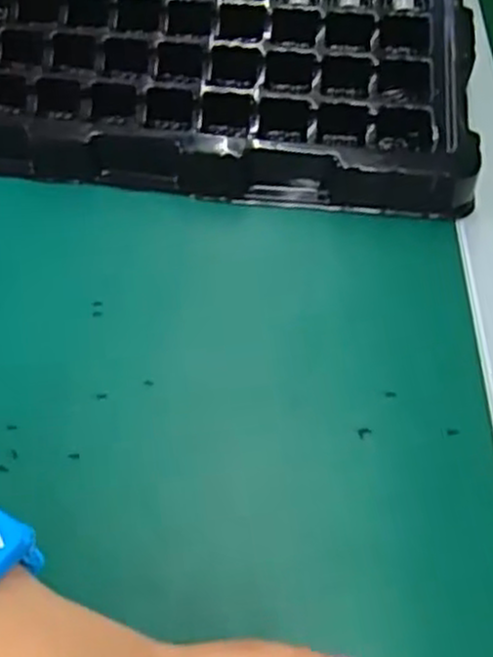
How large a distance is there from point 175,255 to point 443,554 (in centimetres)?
19.1

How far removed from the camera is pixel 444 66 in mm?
433

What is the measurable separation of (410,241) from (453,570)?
6.46 inches

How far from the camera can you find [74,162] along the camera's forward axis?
424mm

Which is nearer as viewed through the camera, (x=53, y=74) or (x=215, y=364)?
(x=215, y=364)

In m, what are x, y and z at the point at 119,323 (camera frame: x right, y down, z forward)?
(-0.065, -0.003, 0.393)

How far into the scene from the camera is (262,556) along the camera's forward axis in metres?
0.35

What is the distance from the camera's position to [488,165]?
42.7cm

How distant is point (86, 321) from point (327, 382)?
0.12 meters

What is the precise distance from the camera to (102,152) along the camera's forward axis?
41.9cm

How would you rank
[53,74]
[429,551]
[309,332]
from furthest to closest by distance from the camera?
[53,74], [309,332], [429,551]

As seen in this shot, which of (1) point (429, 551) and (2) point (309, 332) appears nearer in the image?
(1) point (429, 551)

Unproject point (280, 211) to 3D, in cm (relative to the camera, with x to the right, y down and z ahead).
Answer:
(1.8, -6.5, 42.5)

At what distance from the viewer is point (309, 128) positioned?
1.420ft

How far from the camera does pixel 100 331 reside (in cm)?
39.0

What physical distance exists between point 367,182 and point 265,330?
0.10m

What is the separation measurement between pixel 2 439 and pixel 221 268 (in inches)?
5.45

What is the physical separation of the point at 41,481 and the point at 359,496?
5.70 inches

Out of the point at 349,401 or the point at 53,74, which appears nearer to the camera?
the point at 349,401

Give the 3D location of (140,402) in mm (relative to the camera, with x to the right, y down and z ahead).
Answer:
(-52, 35, 376)

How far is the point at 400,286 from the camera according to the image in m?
0.41

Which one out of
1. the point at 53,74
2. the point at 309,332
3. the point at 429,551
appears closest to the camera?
the point at 429,551

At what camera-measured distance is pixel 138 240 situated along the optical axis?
0.42 meters
